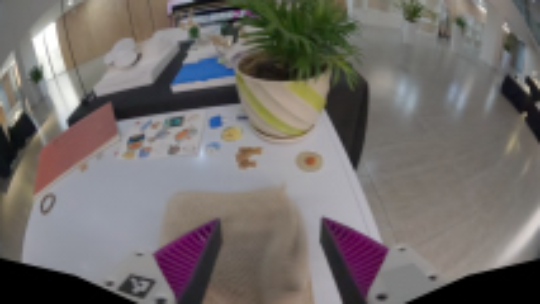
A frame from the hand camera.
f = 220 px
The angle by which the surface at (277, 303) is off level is 2 deg.
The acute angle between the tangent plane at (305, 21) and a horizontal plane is 71 deg.
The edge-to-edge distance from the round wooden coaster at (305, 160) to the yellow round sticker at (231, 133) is 0.130 m.
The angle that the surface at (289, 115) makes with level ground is 80 deg.
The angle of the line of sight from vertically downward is 48 deg.
